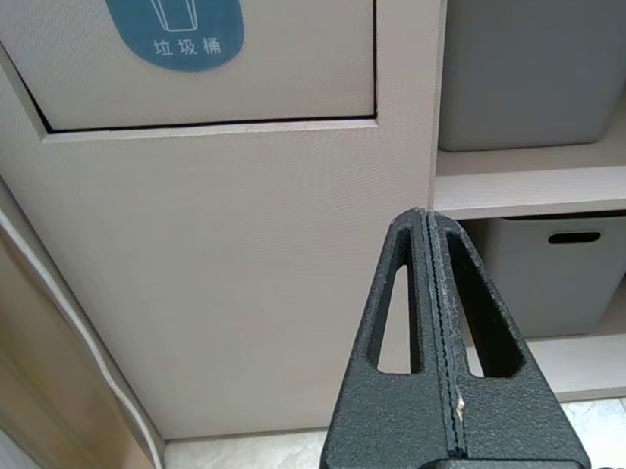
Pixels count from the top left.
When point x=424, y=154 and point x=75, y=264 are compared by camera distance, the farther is point x=75, y=264.
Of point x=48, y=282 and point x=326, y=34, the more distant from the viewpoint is point x=48, y=282.
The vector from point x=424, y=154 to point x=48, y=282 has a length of 40.0 cm.
